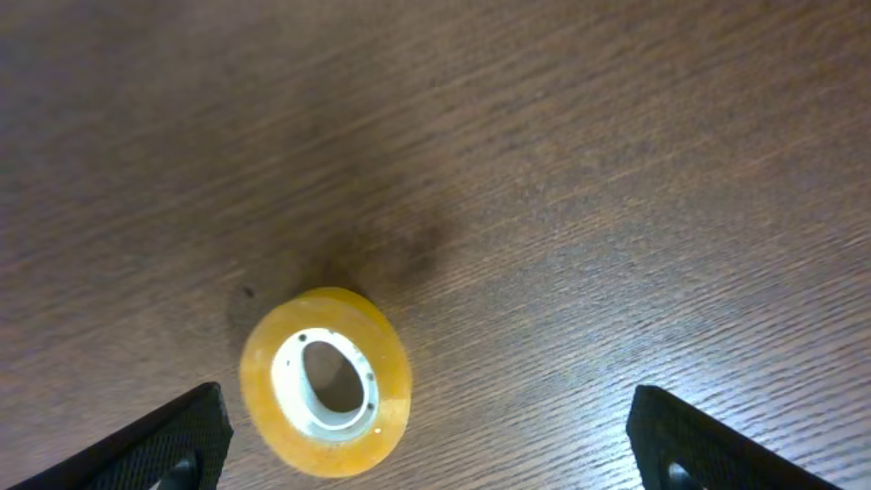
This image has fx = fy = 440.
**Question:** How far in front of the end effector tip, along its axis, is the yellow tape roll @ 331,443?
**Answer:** 1.1 in.

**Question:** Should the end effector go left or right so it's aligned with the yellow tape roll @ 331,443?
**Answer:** Left.

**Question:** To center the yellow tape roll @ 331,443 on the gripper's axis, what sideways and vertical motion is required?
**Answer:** Left 1.3 in, then down 1.8 in.

